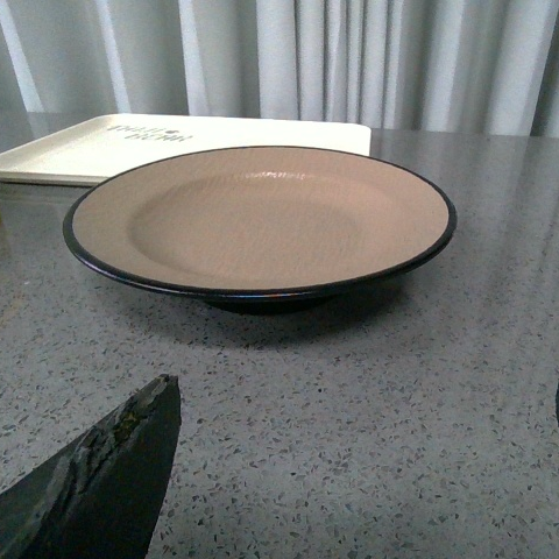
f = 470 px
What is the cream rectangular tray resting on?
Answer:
The cream tray is resting on the grey speckled tabletop.
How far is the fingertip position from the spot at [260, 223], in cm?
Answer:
23.5
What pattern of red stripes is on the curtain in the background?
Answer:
No red stripes; it's plain pale grey-white.
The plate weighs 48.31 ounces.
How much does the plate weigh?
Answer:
The plate weighs 48.31 ounces.
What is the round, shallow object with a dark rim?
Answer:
A plate
